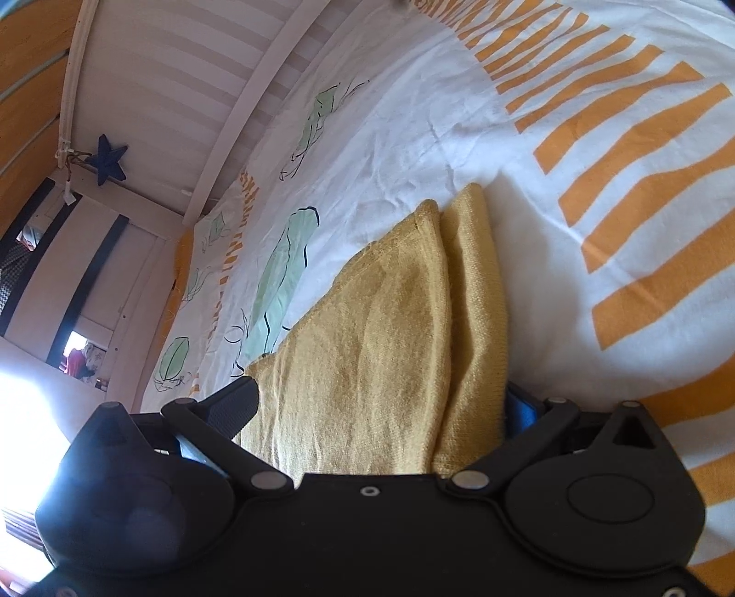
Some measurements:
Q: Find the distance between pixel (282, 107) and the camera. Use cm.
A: About 92.6 centimeters.
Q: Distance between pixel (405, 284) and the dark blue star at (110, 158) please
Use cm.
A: About 153.2 centimeters.
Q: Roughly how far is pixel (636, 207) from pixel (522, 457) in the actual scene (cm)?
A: About 8.9 centimeters.
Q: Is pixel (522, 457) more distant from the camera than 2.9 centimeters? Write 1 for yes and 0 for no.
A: 1
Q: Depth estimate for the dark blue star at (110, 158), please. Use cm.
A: About 104.1 centimeters.
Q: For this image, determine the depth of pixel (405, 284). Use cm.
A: About 18.7 centimeters.
